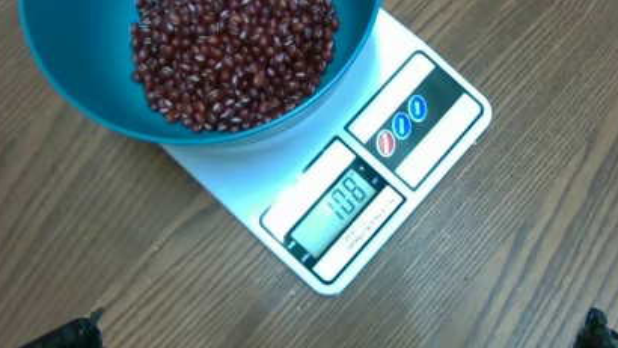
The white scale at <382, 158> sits 11 inches from the camera.
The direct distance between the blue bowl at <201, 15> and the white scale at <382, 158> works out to 5 inches.
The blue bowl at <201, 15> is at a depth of 11 inches.
